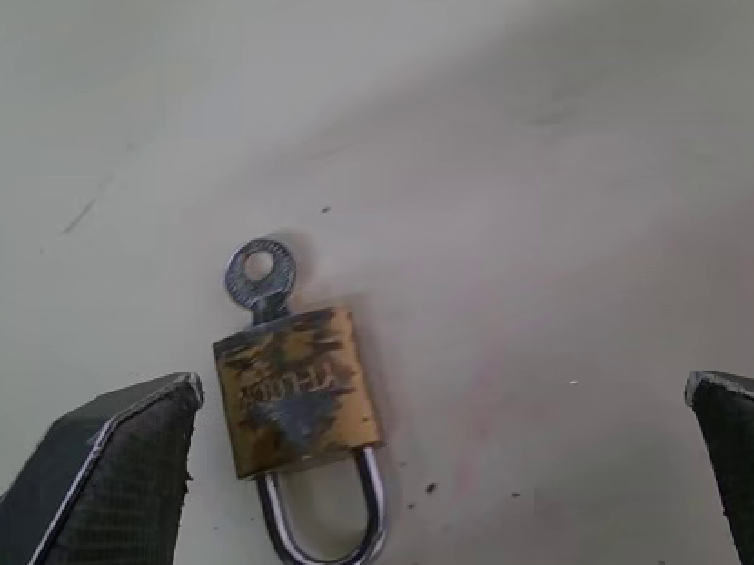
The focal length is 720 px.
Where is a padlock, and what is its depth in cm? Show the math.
Pixel: (298, 404)
Endpoints: (227, 427), (367, 392)
Size in pixels = sqrt((367 - 227)^2 + (427 - 392)^2) = 144 px
Physical size ≈ 2.3 cm
Depth = focal length * physical size / size in pixels = 720 * 2.3 / 144 = 11.5 cm
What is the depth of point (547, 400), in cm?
11.4
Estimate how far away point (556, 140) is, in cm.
12.6
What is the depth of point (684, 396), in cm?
10.8
